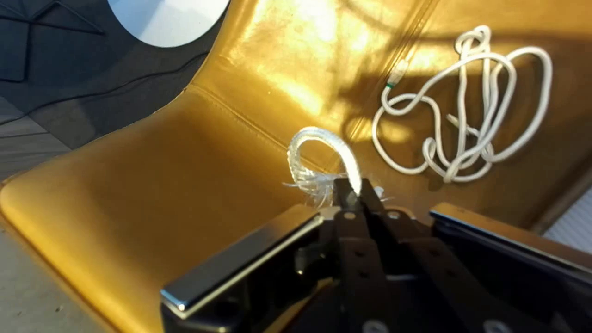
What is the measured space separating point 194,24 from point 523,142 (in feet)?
3.86

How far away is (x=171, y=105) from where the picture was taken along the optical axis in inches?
16.05

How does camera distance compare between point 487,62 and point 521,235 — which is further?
point 487,62

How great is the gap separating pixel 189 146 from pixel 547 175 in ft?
1.23

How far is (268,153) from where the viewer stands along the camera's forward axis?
420 mm

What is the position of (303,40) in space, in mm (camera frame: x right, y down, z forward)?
(9, -152, 410)

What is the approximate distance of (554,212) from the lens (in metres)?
0.35

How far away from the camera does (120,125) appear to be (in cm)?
145.2

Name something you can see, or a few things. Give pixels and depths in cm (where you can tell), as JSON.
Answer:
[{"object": "white cord", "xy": [462, 111]}, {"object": "short frayed rope", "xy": [320, 133]}, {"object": "chair", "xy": [162, 199], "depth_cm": 29.1}]

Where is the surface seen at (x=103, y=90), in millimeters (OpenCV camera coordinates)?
(-817, -322, 1449)

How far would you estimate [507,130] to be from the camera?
13.99 inches

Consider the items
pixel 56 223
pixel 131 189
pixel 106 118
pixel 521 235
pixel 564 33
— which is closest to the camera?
pixel 521 235

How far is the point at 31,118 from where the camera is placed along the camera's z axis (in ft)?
5.30

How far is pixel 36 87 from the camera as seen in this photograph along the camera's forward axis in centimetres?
156.7

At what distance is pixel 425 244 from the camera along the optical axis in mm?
103

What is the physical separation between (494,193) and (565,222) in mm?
66

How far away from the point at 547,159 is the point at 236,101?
35.3 cm

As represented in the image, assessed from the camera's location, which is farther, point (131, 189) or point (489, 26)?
point (489, 26)
